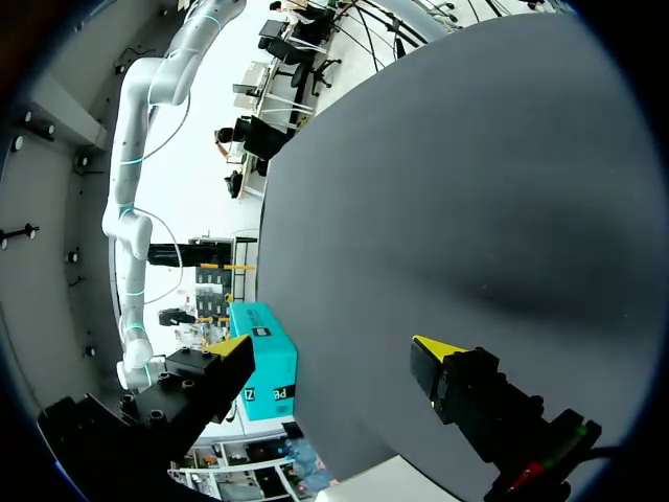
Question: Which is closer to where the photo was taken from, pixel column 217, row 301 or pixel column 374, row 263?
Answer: Pixel column 374, row 263.

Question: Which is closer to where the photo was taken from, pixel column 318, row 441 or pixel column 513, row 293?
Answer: Pixel column 513, row 293.

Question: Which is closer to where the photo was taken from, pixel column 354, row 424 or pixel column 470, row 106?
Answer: Pixel column 470, row 106.

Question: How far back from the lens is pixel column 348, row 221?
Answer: 0.406 metres.

